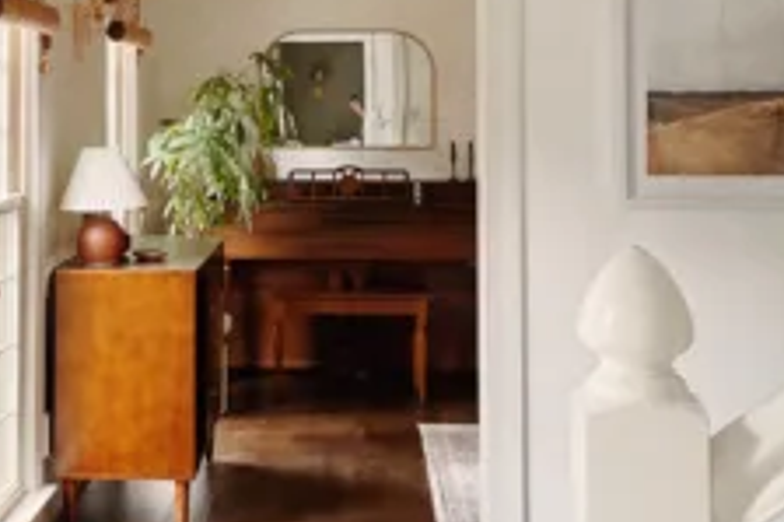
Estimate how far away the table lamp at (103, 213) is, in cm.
444.9
